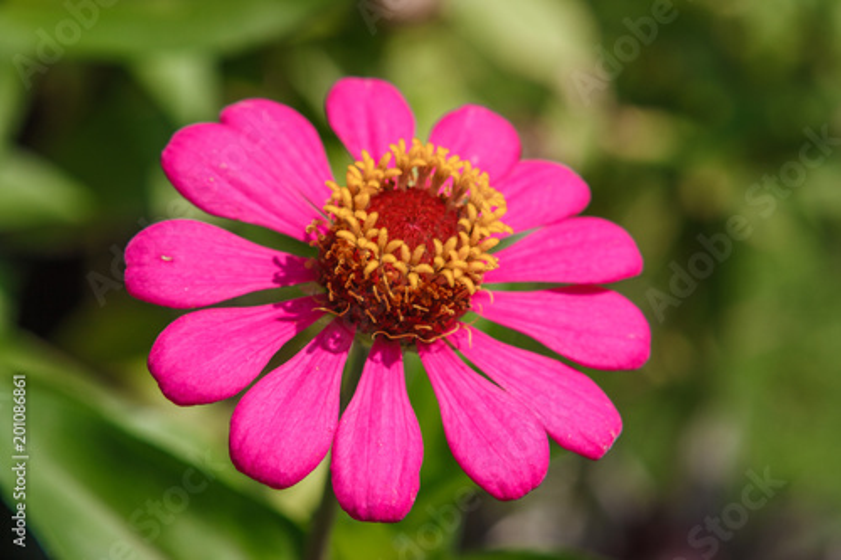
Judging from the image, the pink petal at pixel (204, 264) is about 2.0 cm long.
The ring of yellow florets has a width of 2.2 cm.
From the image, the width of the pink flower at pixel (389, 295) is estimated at 5.7 cm.
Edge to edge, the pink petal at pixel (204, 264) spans 0.9 cm.
